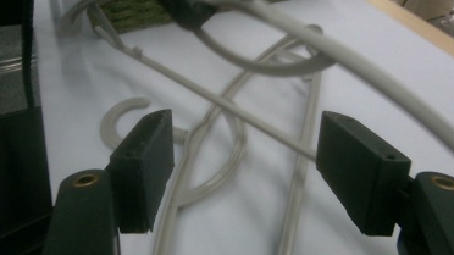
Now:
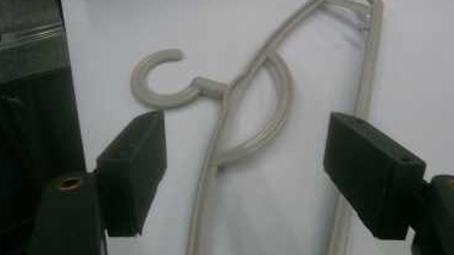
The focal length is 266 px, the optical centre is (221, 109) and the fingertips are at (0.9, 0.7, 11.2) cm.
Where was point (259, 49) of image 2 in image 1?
[218, 96]
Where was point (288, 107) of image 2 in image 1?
[241, 152]
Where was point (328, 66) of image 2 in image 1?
[278, 112]
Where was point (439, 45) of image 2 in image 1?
[369, 92]
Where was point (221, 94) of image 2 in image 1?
[183, 139]
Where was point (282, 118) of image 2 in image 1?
[235, 162]
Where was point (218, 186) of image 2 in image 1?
[177, 226]
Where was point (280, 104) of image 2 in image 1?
[234, 148]
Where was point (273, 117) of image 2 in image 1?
[228, 160]
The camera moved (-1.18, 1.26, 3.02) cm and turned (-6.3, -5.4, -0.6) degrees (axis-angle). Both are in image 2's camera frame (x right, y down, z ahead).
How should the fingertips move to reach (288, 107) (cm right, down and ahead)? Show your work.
In image 1: (241, 152)
Lens distortion: small
Corrected for the turn = (241, 152) rotated by (6.3, 5.4, 0.6) degrees = (266, 123)
Disparity in x = 266 - 288 = -22 px
Pixels from centre = 266 - 221 = 45 px
Depth = (focal length * move right - pixels from centre * move ahead) / disparity = (266 * (-1.18) - 45 * 3.02) / (-22) = (-313.88 - 135.9) / (-22) = -449.78 / (-22) = 20.4 cm
Right of the camera = (x - centre x) * depth / focal length = (288 - 221) * 20.4 / 266 = 5.1 cm
Down from the camera = (y - centre y) * depth / focal length = (107 - 109) * 20.4 / 266 = -0.2 cm
Offset = (right, down, depth) - fingertips = (5.1, -0.2, 20.4) - (0.9, 0.7, 11.2) = (4.2, -0.9, 9.2) cm
Between the fingers? no
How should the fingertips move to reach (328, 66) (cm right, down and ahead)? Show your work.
In image 1: (278, 112)
Lens distortion: small
Corrected for the turn = (278, 112) rotated by (6.3, 5.4, 0.6) degrees = (305, 83)
Disparity in x = 305 - 328 = -23 px
Pixels from centre = 305 - 221 = 84 px
Depth = (focal length * move right - pixels from centre * move ahead) / disparity = (266 * (-1.18) - 84 * 3.02) / (-23) = (-313.88 - 253.68) / (-23) = -567.56 / (-23) = 24.7 cm
Right of the camera = (x - centre x) * depth / focal length = (328 - 221) * 24.7 / 266 = 9.9 cm
Down from the camera = (y - centre y) * depth / focal length = (66 - 109) * 24.7 / 266 = -4.0 cm
Offset = (right, down, depth) - fingertips = (9.9, -4.0, 24.7) - (0.9, 0.7, 11.2) = (9.0, -4.7, 13.5) cm
Between the fingers? no
